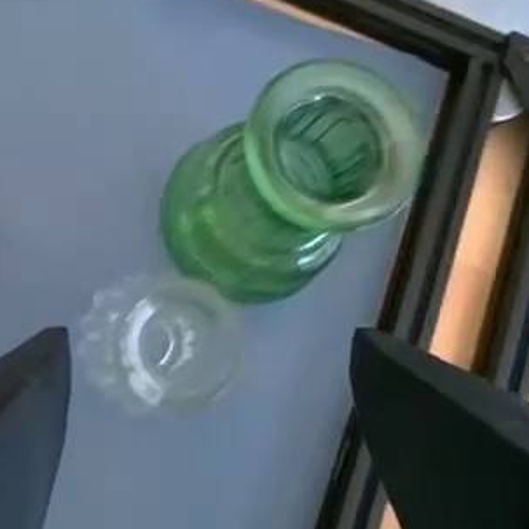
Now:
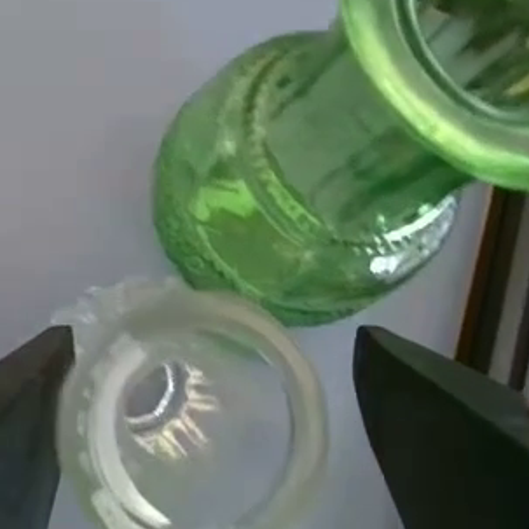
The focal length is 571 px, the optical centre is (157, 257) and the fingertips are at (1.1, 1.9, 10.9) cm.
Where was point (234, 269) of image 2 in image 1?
[209, 266]
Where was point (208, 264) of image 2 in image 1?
[194, 262]
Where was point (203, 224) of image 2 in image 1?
[190, 237]
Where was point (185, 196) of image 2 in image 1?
[180, 219]
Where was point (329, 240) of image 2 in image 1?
[265, 251]
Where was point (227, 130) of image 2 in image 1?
[201, 179]
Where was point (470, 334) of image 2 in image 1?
[389, 301]
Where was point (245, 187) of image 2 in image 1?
[215, 216]
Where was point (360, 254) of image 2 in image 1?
[289, 256]
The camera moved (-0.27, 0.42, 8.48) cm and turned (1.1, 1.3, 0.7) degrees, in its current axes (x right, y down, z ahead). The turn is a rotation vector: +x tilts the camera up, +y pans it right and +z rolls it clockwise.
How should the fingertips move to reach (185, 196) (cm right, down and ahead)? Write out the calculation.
In image 1: (180, 219)
Lens distortion: small
Without the rotation = (180, 219) rotated by (-1.1, -1.3, -0.7) degrees = (167, 230)
Parallax in y = 230 - 196 = 34 px
Pixels from centre = 230 - 257 = -27 px
Depth = (focal length × move down - pixels from centre × move ahead) / parallax = (571 × 0.42 - (-27) × 8.48) / 34 = (239.82 - (-228.96)) / 34 = 468.78 / 34 = 13.8 cm
Right of the camera = (x - centre x) × depth / focal length = (185 - 157) × 13.8 / 571 = 0.7 cm
Down from the camera = (y - centre y) × depth / focal length = (196 - 257) × 13.8 / 571 = -1.5 cm
Offset = (right, down, depth) - fingertips = (0.7, -1.5, 13.8) - (1.1, 1.9, 10.9) = (-0.4, -3.4, 2.9) cm
Between the fingers? no
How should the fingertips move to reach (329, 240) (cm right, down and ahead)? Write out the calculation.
In image 1: (265, 251)
Lens distortion: small
Without the rotation = (265, 251) rotated by (-1.1, -1.3, -0.7) degrees = (252, 261)
Parallax in x = 252 - 329 = -77 px
Pixels from centre = 252 - 157 = 95 px
Depth = (focal length × move right - pixels from centre × move ahead) / parallax = (571 × (-0.27) - 95 × 8.48) / (-77) = (-154.17 - 805.6) / (-77) = -959.77 / (-77) = 12.5 cm
Right of the camera = (x - centre x) × depth / focal length = (329 - 157) × 12.5 / 571 = 3.8 cm
Down from the camera = (y - centre y) × depth / focal length = (240 - 257) × 12.5 / 571 = -0.4 cm
Offset = (right, down, depth) - fingertips = (3.8, -0.4, 12.5) - (1.1, 1.9, 10.9) = (2.7, -2.3, 1.6) cm
Between the fingers? no
